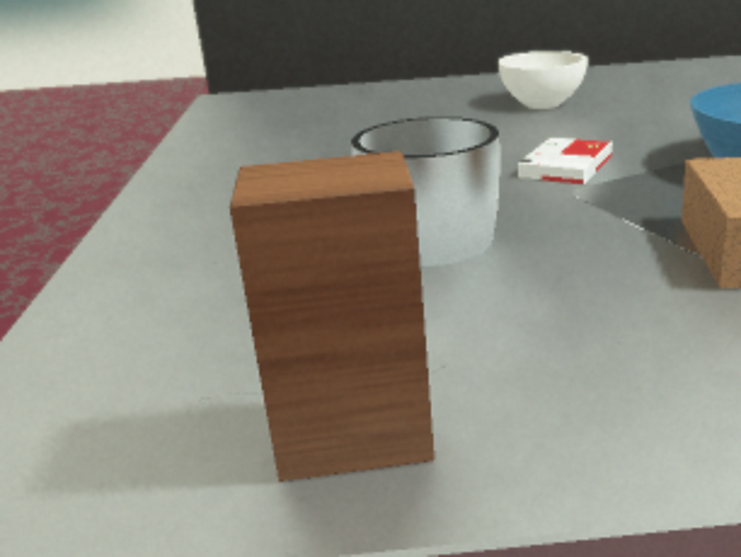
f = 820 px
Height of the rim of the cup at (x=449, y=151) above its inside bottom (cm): 5.8
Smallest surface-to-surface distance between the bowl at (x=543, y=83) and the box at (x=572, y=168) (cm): 11.3
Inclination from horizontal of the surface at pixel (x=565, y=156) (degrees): 1
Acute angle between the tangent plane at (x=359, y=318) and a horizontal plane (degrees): 90
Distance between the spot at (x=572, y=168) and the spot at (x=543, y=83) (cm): 19.0
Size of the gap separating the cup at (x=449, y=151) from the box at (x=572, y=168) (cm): 8.6
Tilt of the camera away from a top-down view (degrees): 65
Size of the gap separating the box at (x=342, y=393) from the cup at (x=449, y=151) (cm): 13.0
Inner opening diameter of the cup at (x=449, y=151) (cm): 7.4
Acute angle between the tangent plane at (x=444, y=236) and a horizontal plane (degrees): 82
